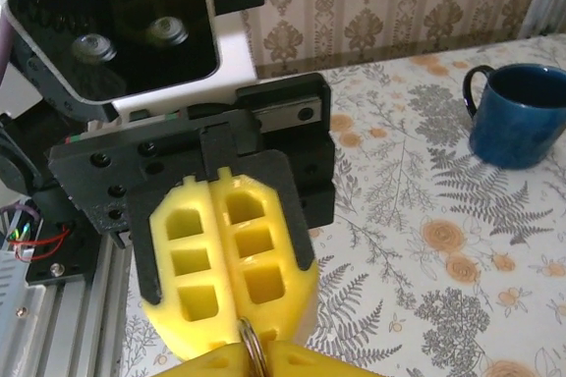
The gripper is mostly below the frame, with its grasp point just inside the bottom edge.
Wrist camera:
The gripper's remaining advance to be level with the blue mug at (519, 121) is 12.5 in.
With respect to the gripper tips, the lateral displacement of the blue mug at (519, 121) is 10.6 in to the right.
